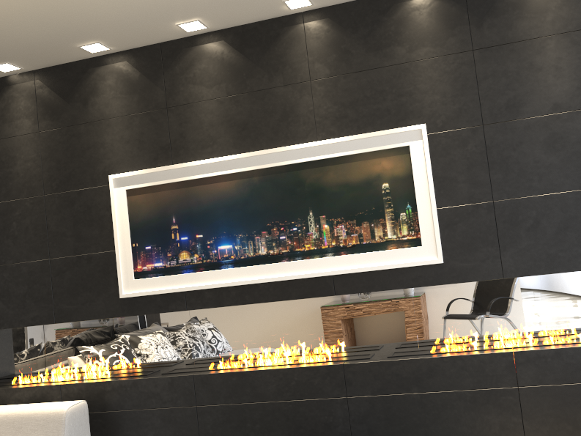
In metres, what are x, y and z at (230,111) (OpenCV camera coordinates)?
(-0.38, -0.67, 4.09)

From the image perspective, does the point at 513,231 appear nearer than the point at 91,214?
Yes

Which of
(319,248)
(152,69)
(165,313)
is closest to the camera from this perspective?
(319,248)

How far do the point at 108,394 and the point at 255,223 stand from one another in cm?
149

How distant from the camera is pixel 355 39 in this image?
3.87 m

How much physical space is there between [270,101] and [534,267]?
6.01ft

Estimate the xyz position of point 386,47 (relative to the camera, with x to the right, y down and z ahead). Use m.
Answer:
(0.57, -1.00, 3.82)

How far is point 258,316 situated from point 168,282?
66 cm

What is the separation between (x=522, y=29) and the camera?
11.8 ft

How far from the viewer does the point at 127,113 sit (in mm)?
4301

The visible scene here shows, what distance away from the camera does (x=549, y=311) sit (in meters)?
3.84

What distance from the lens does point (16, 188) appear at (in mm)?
4527

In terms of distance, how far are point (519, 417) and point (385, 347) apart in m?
0.92

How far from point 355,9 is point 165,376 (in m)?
2.56

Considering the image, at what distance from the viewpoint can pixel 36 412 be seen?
13.0 ft

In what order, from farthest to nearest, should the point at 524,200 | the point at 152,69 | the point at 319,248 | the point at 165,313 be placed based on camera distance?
the point at 165,313 → the point at 152,69 → the point at 319,248 → the point at 524,200

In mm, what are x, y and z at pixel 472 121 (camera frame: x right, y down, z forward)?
(1035, -549, 3655)

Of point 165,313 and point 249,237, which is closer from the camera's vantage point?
point 249,237

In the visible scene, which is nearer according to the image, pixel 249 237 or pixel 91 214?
pixel 249 237

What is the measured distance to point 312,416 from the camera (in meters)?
3.86

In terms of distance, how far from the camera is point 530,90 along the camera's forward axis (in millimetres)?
3568

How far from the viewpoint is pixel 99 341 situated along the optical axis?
4717mm

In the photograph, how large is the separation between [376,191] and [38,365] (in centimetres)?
271
